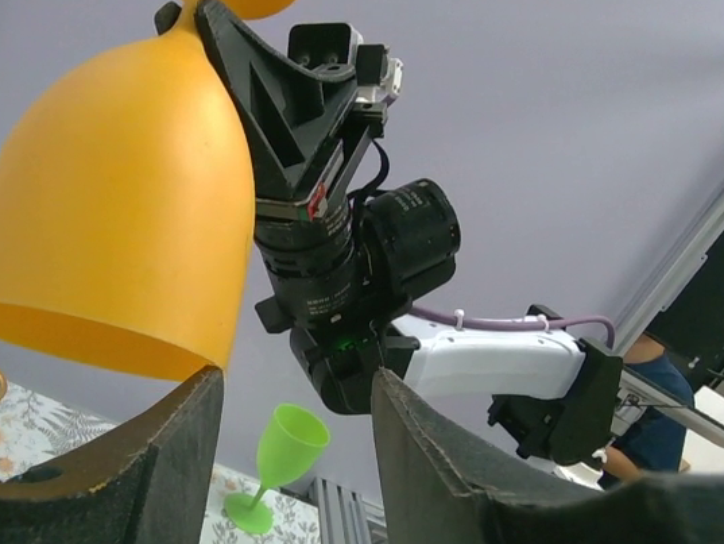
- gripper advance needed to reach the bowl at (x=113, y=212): 17 mm
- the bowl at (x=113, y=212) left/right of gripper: left
